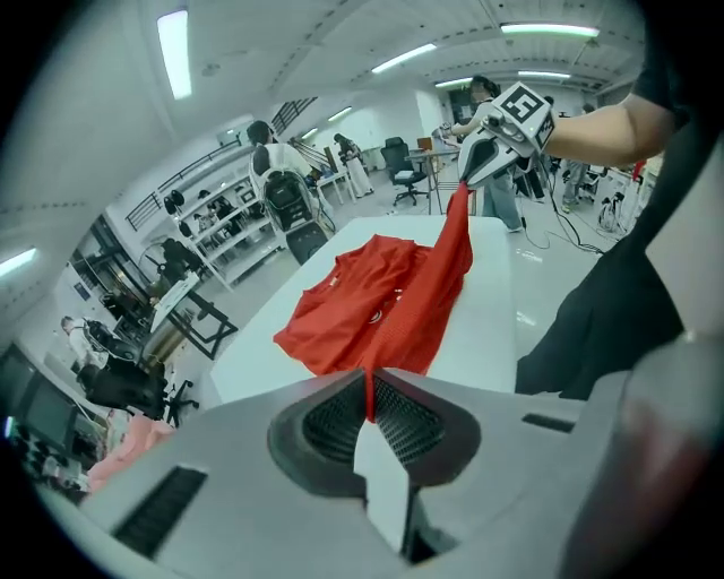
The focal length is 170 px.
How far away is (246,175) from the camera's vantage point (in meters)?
2.056

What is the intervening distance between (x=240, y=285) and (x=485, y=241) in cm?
323.3

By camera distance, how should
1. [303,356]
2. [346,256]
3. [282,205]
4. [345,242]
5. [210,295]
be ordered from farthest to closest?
[210,295] > [282,205] > [345,242] > [346,256] > [303,356]

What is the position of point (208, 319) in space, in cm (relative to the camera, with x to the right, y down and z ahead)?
(-247.7, 54.1, 211.5)

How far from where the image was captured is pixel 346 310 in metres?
0.313

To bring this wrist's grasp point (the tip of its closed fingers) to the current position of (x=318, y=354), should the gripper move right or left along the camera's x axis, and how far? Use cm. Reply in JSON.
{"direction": "left", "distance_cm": 8.9}

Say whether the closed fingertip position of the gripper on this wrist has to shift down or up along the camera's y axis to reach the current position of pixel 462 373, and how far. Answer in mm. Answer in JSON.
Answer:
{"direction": "down", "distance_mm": 75}

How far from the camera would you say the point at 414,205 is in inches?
105.08

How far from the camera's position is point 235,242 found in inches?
91.83

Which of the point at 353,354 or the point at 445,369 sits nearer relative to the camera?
the point at 445,369

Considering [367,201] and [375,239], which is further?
[367,201]

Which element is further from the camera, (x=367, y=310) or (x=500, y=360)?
(x=367, y=310)

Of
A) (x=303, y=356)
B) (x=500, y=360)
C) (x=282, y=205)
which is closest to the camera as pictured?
(x=500, y=360)

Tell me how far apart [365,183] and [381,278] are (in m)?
4.099

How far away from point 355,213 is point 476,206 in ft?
6.996

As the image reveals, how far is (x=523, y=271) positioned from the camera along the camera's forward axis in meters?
1.175

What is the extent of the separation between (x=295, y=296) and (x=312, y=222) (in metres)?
0.967

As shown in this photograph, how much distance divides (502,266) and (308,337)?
1.435 ft

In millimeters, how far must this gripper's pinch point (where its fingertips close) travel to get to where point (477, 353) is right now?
207

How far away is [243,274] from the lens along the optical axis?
280.5 cm

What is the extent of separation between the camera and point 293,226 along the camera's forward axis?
4.018ft

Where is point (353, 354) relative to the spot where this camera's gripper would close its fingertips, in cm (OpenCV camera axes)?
(-2.8, 6.4, 16.6)

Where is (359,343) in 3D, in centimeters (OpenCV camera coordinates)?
(-1.0, 10.1, 28.9)

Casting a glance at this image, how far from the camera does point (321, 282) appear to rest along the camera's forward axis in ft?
1.456

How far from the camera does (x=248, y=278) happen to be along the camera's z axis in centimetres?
259.6

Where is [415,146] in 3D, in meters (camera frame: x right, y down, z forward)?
(1.493, -4.119, 4.106)

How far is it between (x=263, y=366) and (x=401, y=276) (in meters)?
0.364
